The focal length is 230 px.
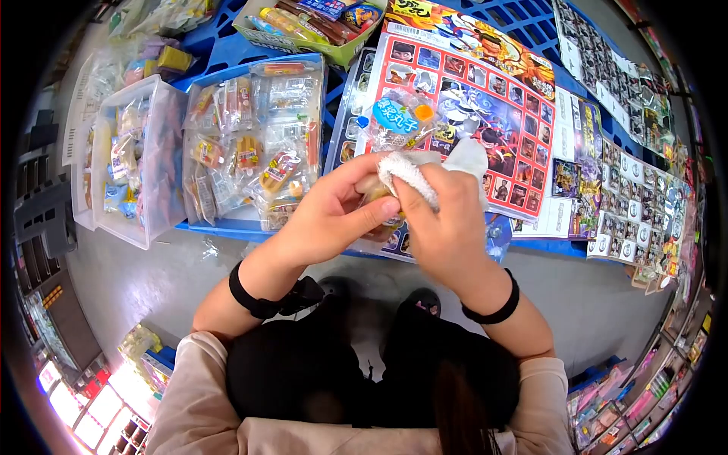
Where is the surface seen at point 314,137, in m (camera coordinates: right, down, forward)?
(-0.071, -0.137, 0.302)

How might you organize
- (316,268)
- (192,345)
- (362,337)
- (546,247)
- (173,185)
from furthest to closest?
(362,337) → (316,268) → (546,247) → (173,185) → (192,345)

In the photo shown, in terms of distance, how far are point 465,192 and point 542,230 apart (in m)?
0.374

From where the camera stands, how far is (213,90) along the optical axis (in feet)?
0.926

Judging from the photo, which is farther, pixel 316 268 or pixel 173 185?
pixel 316 268

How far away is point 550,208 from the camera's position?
1.218 ft

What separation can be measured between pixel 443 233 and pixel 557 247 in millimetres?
441

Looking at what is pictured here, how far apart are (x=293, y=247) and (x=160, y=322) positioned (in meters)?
1.065

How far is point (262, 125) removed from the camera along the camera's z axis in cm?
33.3

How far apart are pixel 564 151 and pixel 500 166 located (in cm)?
21.7

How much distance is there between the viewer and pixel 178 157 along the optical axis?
32.0 cm

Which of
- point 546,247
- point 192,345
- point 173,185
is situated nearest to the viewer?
point 192,345

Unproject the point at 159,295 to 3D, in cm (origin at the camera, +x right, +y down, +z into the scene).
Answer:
(-81.3, 24.0, 62.7)

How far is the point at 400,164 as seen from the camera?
0.545ft

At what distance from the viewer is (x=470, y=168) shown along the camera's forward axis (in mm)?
299

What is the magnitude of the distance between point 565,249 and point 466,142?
0.385 metres

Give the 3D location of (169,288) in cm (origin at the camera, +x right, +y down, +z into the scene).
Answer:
(-71.5, 19.5, 61.2)

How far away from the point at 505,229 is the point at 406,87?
29.8cm

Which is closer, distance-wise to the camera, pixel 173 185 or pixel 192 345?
pixel 192 345

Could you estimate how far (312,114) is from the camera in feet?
0.990

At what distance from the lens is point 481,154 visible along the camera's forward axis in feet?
0.966

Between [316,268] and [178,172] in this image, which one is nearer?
[178,172]

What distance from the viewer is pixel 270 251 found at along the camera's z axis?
20.2cm
